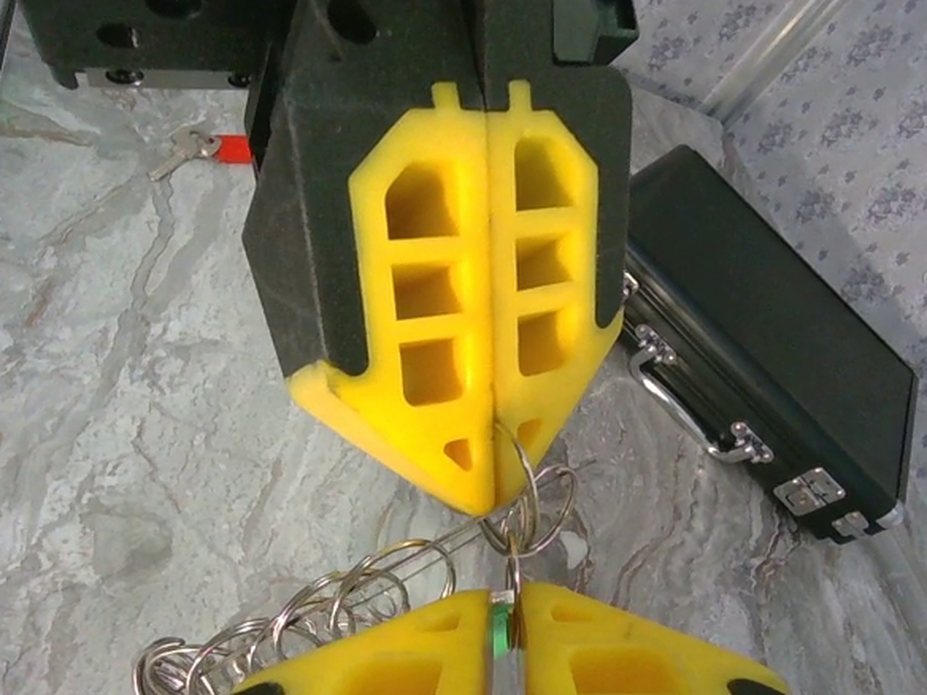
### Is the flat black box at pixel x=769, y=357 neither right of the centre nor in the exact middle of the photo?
no

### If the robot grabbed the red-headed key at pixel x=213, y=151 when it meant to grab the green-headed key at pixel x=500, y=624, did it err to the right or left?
left

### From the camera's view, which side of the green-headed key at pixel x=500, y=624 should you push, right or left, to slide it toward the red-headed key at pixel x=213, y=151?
right

